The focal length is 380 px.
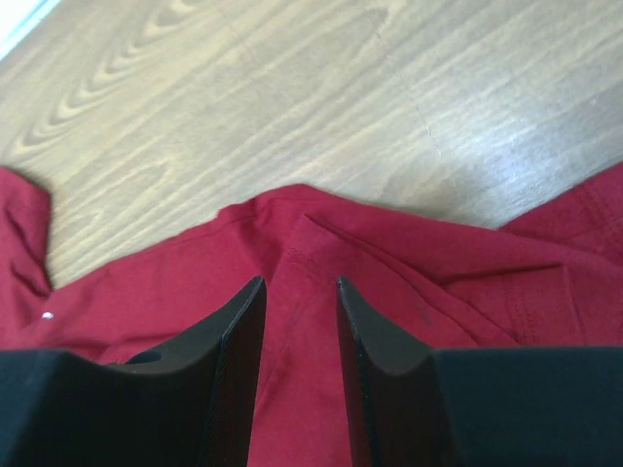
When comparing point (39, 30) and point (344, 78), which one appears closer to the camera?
point (344, 78)

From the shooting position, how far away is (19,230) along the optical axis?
0.28 meters

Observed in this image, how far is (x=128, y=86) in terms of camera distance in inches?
9.40

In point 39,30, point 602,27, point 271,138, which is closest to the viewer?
point 602,27

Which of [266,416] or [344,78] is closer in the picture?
[344,78]

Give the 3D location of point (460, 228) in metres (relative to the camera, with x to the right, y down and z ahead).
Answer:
(0.068, -0.003, 0.178)

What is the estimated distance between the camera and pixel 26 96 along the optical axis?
269 millimetres

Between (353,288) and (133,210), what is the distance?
17.6 centimetres

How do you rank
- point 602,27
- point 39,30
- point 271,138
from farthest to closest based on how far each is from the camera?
point 39,30, point 271,138, point 602,27

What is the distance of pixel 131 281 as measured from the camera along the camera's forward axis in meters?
0.24

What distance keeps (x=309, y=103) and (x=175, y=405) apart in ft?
0.57

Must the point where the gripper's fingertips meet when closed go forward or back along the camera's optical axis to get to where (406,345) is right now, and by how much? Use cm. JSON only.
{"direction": "back", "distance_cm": 6.8}

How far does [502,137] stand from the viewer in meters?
0.17

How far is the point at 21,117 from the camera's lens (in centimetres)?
27.2

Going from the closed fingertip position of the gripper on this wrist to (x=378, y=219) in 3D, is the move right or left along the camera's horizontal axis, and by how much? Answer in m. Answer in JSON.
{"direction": "right", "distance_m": 0.038}

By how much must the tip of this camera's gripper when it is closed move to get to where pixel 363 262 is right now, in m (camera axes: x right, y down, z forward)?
(0.030, -0.007, 0.039)

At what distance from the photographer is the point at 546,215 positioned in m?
0.17

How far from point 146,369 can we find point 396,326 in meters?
0.06

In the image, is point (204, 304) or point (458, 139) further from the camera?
point (204, 304)

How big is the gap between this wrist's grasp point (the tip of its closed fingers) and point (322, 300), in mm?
56

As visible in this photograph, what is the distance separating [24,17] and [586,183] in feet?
1.17

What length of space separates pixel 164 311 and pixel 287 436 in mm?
106

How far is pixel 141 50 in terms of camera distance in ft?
0.77

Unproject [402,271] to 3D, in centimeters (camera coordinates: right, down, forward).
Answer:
(4.3, 1.8, 18.6)

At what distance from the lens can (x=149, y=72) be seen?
23.3 centimetres

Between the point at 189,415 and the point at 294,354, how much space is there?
0.15 metres

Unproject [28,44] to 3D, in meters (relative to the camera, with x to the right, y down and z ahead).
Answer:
(-0.200, -0.134, 0.264)
